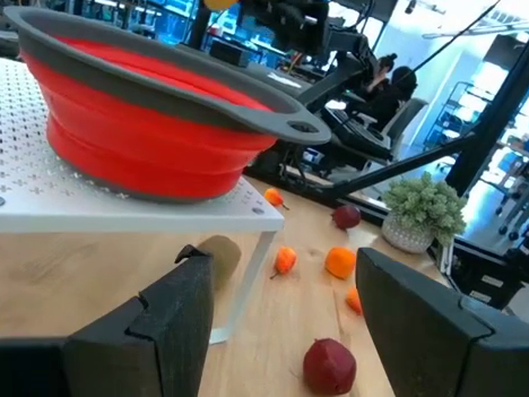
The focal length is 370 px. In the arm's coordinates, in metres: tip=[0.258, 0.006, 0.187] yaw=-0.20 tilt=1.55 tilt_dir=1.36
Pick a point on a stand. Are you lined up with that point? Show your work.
Stand: at (7, 188)
Where the gripper would land, going straight down: below the picture
Offset right in the picture ≈ -0.129 m
Offset up in the picture ≈ 0.089 m
Picture right, in the arm's axes = (cos(yaw), sin(yaw)) = (cos(-0.20), sin(-0.20)) = (0.980, -0.199)
Picture up, in the arm's axes = (-sin(yaw), cos(yaw)) = (0.199, 0.980)
Move = offset right × picture right + offset up × picture up = -0.129 × (0.980, -0.199) + 0.089 × (0.199, 0.980) = (-0.109, 0.113) m
New position = tip + move = (0.258, 0.006) + (-0.109, 0.113) = (0.149, 0.119) m
Length of the move = √((-0.109)² + 0.113²) = 0.157 m
Lined up (within 0.02 m)? 0.157 ≥ 0.02, so no
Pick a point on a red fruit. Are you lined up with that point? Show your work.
Red fruit: at (329, 361)
Where the gripper would land, going straight down: below the picture
Offset right in the picture ≈ 0.118 m
Offset up in the picture ≈ 0.143 m
Picture right, in the arm's axes = (cos(yaw), sin(yaw)) = (cos(-0.20), sin(-0.20)) = (0.980, -0.199)
Picture up, in the arm's axes = (-sin(yaw), cos(yaw)) = (0.199, 0.980)
Move = offset right × picture right + offset up × picture up = 0.118 × (0.980, -0.199) + 0.143 × (0.199, 0.980) = (0.144, 0.117) m
New position = tip + move = (0.258, 0.006) + (0.144, 0.117) = (0.402, 0.123) m
Length of the move = √(0.144² + 0.117²) = 0.186 m
Lined up (within 0.02 m)? 0.186 ≥ 0.02, so no
